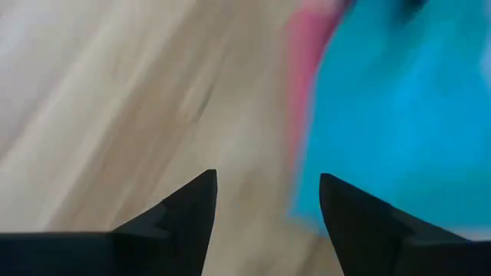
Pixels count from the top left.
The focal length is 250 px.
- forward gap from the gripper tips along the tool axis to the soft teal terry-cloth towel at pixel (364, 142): 7.8 centimeters
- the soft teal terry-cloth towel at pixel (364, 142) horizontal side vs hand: right
